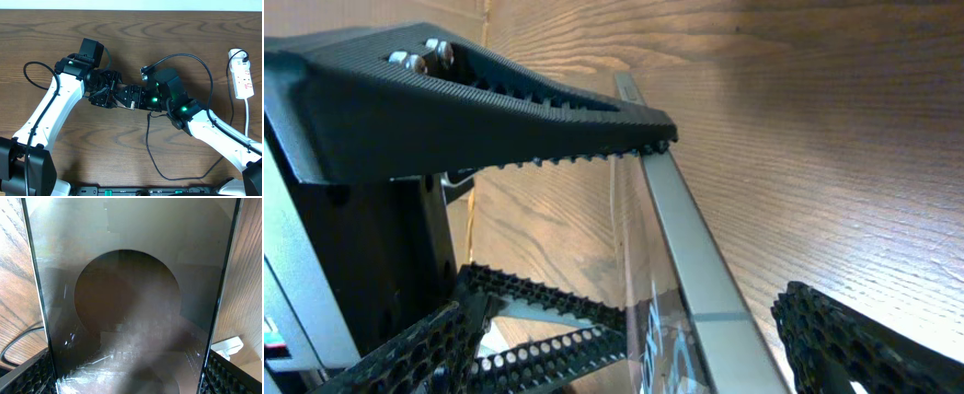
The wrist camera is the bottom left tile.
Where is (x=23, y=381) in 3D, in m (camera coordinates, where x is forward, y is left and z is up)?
(0.065, 0.040, -0.032)

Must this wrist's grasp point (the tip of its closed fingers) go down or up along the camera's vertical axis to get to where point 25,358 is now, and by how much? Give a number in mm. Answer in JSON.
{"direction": "down", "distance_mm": 91}

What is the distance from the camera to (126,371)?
0.290 ft

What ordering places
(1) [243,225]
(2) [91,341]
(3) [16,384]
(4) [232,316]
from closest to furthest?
(3) [16,384]
(2) [91,341]
(1) [243,225]
(4) [232,316]

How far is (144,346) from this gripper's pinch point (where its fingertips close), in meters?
0.016

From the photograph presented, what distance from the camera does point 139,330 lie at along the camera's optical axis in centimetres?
8.2

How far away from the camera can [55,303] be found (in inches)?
3.11

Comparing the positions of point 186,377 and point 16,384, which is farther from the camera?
point 186,377

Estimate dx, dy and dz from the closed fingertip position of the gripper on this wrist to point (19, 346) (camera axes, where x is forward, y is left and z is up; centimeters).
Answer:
(21.9, 19.7, -5.7)

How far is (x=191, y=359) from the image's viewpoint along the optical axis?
8.5cm

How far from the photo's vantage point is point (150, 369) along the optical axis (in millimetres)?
88

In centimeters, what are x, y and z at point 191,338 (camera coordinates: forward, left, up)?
(8.2, -2.8, -2.0)

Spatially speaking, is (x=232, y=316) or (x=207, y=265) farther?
(x=232, y=316)

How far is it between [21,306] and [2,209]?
0.132 m

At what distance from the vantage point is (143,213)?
0.067 metres

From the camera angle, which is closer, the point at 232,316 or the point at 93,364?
the point at 93,364

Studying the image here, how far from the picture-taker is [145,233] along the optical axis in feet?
0.227

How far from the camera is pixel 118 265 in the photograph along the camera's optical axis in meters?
0.073

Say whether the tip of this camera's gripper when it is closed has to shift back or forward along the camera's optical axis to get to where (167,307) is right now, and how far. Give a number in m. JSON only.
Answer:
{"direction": "back", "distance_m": 0.017}

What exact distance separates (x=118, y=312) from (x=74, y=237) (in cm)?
3.7

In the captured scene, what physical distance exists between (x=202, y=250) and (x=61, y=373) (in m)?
0.088

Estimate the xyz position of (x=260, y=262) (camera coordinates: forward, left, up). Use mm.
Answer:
(277, -207, 54)

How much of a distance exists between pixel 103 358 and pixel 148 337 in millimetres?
25

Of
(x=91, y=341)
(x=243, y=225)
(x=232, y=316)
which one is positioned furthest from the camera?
(x=232, y=316)

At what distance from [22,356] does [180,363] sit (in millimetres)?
355

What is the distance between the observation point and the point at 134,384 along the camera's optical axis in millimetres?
90
